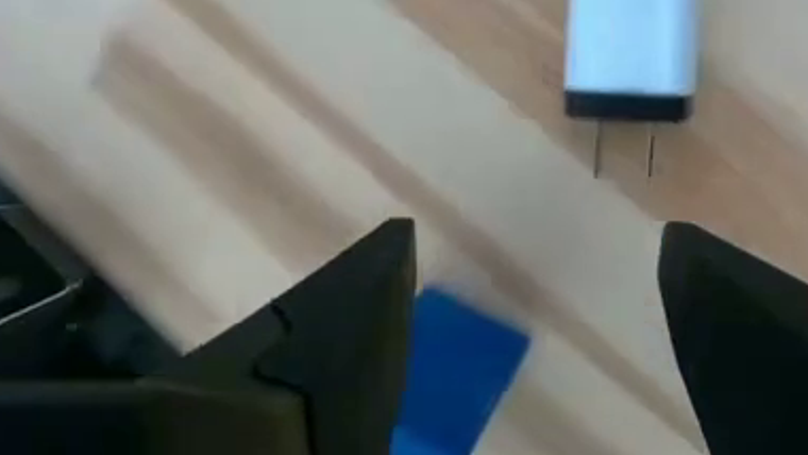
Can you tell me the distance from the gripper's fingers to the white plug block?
2.4 inches
